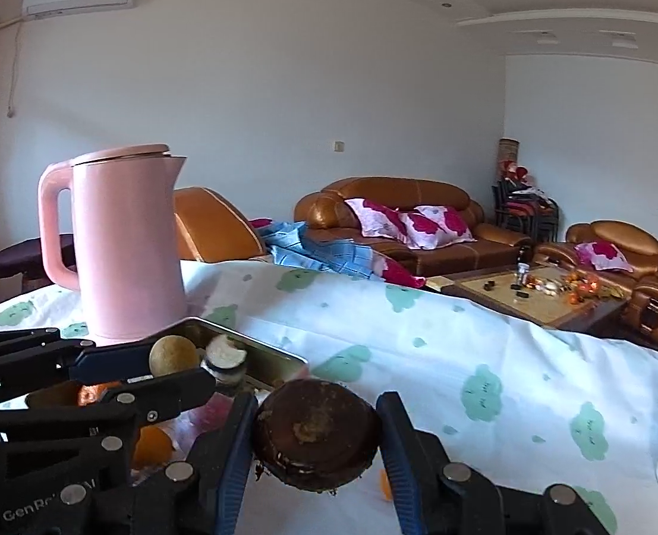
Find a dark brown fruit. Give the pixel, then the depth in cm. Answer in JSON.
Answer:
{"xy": [316, 434], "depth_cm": 9.7}

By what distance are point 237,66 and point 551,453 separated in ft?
9.234

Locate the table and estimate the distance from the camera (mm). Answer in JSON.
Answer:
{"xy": [488, 463], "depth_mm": 235}

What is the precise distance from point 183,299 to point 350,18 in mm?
3251

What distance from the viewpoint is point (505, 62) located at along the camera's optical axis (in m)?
3.884

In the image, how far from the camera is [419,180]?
10.802ft

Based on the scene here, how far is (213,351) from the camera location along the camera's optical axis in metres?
0.304

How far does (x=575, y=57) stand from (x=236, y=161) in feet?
13.323

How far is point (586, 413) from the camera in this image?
0.272 m

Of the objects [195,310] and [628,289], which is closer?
[195,310]

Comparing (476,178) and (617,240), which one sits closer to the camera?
(617,240)

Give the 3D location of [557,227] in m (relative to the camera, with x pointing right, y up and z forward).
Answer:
(2.668, 0.530, 3.651)

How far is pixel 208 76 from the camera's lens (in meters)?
2.264

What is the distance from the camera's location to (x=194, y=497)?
0.065 meters

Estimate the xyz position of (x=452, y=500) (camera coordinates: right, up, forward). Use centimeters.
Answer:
(2.8, -5.1, 6.5)

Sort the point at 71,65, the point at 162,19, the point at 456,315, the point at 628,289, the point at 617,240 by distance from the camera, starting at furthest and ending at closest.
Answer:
the point at 617,240 → the point at 628,289 → the point at 162,19 → the point at 71,65 → the point at 456,315

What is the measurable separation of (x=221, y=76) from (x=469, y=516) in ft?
9.169

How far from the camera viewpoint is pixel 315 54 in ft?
8.692

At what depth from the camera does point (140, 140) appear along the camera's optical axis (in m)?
2.127
